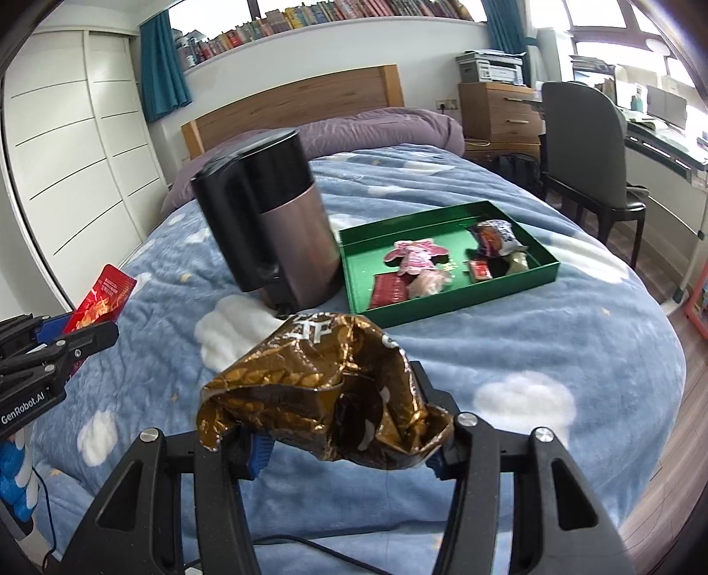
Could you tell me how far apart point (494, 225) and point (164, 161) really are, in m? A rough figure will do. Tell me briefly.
Point (494, 225) and point (164, 161) sit about 2.25 m from each other.
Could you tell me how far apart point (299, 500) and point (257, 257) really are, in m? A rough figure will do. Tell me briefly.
Point (299, 500) and point (257, 257) sit about 0.26 m from each other.
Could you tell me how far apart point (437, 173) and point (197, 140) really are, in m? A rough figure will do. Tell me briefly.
Point (437, 173) and point (197, 140) sit about 1.72 m from each other.
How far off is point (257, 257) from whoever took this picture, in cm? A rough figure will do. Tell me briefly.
Point (257, 257) has a depth from the camera of 31 cm.
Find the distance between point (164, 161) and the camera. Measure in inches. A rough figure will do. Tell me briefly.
Point (164, 161) lies at roughly 62 in from the camera.
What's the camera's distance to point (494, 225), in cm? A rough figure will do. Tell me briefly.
From the lens, point (494, 225) is about 35 cm away.
